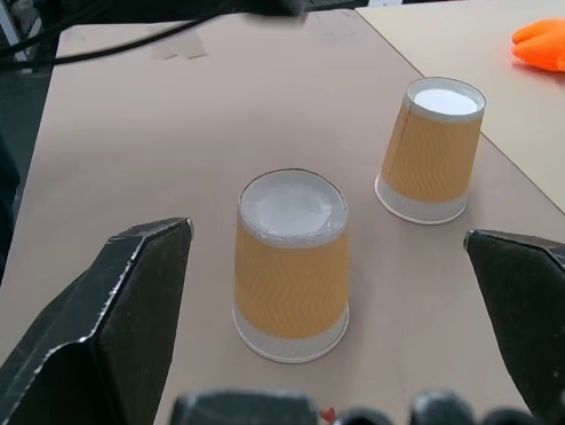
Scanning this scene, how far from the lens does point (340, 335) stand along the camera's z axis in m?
0.252

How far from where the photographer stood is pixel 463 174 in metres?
0.303

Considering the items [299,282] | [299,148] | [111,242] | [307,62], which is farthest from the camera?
[307,62]

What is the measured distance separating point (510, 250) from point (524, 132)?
0.392 m

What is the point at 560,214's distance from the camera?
0.333 m

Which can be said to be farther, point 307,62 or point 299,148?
point 307,62

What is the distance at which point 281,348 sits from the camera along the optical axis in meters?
0.238

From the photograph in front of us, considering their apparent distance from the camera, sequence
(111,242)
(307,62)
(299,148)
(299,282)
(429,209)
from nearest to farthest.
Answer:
(111,242)
(299,282)
(429,209)
(299,148)
(307,62)

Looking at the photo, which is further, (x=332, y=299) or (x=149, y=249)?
(x=332, y=299)

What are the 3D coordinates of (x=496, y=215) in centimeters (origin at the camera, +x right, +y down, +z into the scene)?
(15.8, 0.2, 33.0)

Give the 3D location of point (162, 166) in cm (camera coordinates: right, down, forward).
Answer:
(-9.4, -3.7, 36.7)

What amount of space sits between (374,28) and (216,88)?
0.888ft

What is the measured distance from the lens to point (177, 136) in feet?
1.306

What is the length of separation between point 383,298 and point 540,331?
0.673ft

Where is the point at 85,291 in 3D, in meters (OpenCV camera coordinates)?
(-0.027, 0.011, 0.065)

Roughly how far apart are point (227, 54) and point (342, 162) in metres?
0.233

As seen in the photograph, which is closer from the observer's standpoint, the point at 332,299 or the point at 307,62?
the point at 332,299

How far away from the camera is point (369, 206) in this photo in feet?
1.101

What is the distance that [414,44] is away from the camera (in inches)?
22.50

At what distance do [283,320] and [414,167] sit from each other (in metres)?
0.144

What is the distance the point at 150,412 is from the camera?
0.243ft

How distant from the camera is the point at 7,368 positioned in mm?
57

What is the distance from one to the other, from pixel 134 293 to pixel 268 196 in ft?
0.511
